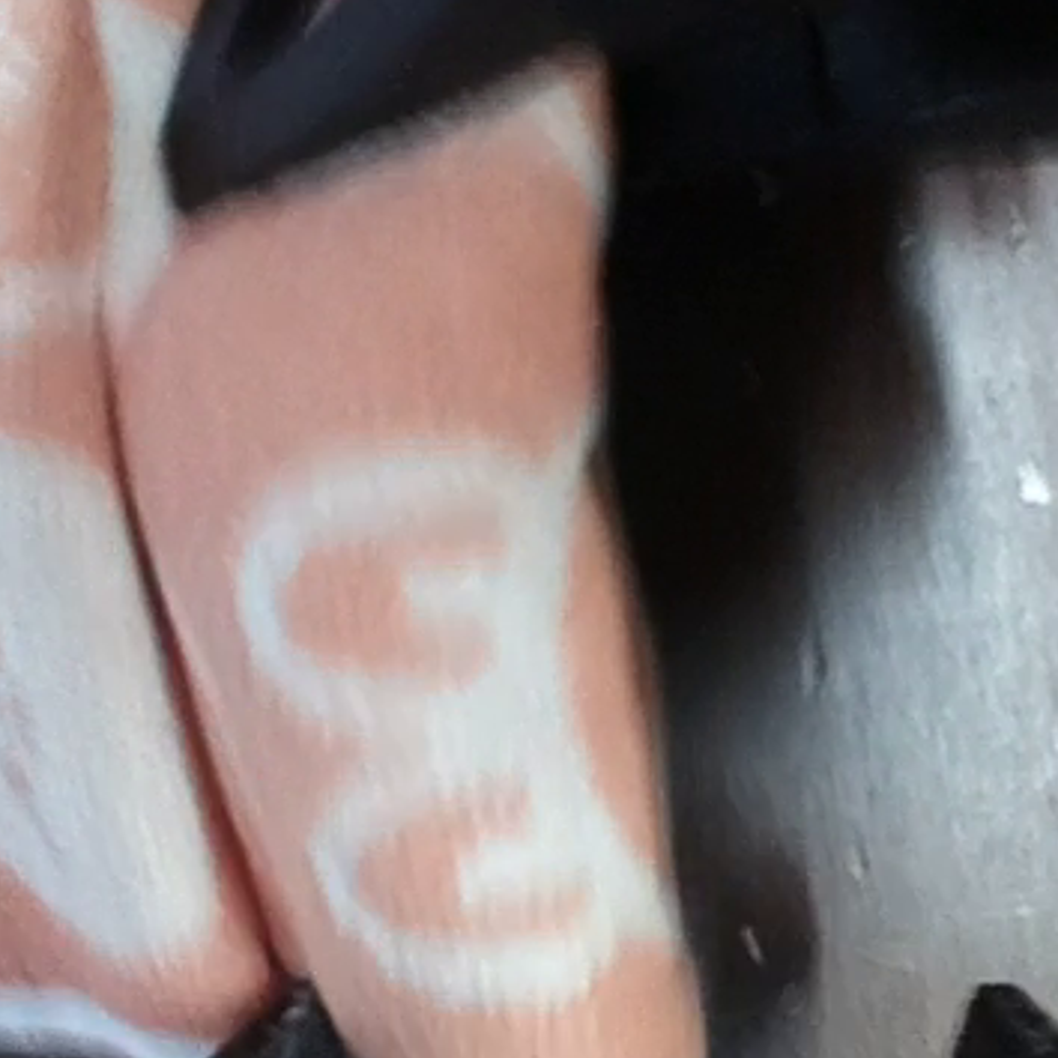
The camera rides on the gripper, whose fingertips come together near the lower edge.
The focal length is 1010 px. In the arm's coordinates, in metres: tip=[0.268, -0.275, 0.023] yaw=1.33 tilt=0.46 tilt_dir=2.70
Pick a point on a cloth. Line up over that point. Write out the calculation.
Cloth: pixel (228, 566)
Where the gripper would land: (652, 1045)
Gap right in the picture ≈ -0.034 m
Gap up in the picture ≈ 0.049 m
Picture right, in the arm's axes = (cos(yaw), sin(yaw)) = (cos(1.33), sin(1.33)) = (0.238, 0.971)
Picture up, in the arm's axes = (-sin(yaw), cos(yaw)) = (-0.971, 0.238)
Move = gap right · picture right + gap up · picture up = -0.034 · (0.238, 0.971) + 0.049 · (-0.971, 0.238) = (-0.056, -0.021) m
Goal = tip + move = (0.268, -0.275) + (-0.056, -0.021) = (0.212, -0.296) m
Length of the move = √((-0.056)² + (-0.021)²) = 0.060 m
Lined up before the move (within 0.02 m)? 0.060 ≥ 0.02, so no
